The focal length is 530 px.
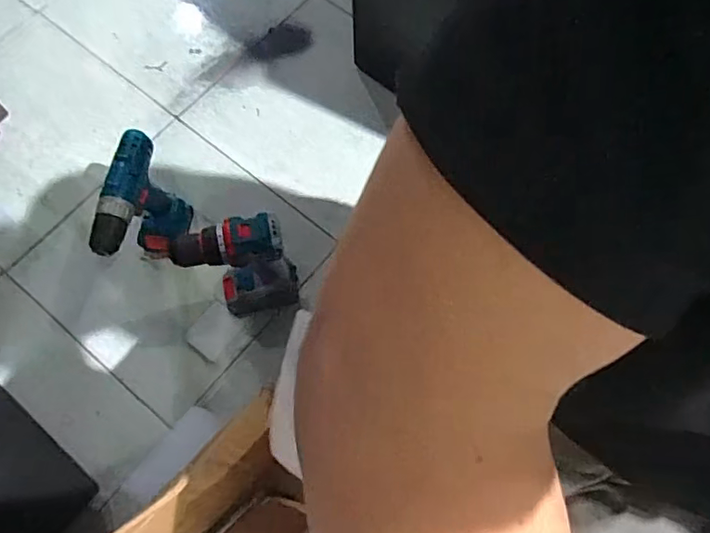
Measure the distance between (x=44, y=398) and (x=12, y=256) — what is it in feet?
0.840

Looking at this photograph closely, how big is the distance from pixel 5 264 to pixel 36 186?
0.492ft

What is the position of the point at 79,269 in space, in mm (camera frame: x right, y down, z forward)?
(-463, 5, 895)

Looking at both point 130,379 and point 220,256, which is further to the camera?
point 130,379

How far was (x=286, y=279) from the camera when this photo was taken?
826 mm

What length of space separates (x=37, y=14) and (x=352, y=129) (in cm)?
69.2

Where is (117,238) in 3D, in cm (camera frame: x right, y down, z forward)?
(-32.0, -3.8, 71.8)

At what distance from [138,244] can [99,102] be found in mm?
324

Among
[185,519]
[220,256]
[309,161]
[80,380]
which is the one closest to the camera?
[185,519]

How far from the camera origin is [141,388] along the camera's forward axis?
33.06 inches

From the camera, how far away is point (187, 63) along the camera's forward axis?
105.2 cm

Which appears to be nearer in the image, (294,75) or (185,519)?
(185,519)

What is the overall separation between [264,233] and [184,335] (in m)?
0.288

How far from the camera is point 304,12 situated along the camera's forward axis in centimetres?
109.0

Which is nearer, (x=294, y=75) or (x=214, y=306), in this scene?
(x=214, y=306)

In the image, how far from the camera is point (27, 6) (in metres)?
1.090

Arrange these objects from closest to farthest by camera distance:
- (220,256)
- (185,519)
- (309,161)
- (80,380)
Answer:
1. (185,519)
2. (220,256)
3. (80,380)
4. (309,161)

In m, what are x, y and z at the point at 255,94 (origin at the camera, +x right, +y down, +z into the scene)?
(-0.191, -0.330, 1.025)

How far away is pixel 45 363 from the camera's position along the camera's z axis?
2.778 ft

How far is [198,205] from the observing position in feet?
3.052

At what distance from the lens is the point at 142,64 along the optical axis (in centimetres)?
104.7

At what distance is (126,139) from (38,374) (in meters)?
0.399

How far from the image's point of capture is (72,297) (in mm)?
885
